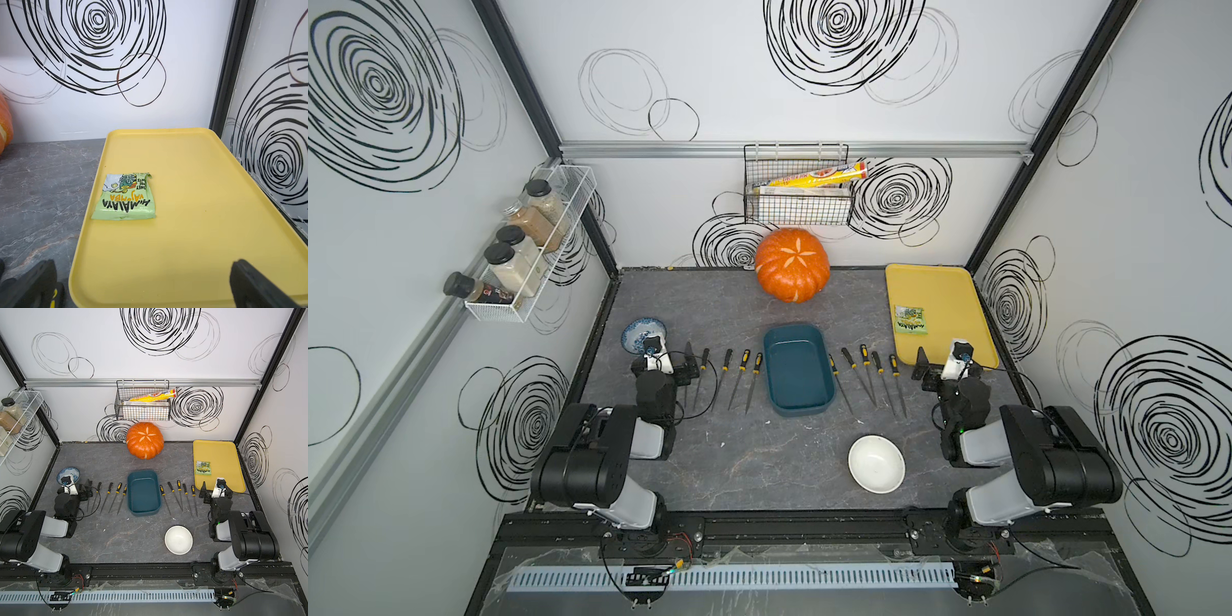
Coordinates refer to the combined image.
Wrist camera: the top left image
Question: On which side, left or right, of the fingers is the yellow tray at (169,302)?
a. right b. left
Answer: a

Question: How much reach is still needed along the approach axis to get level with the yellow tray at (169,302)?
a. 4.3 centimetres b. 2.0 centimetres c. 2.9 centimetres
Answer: a

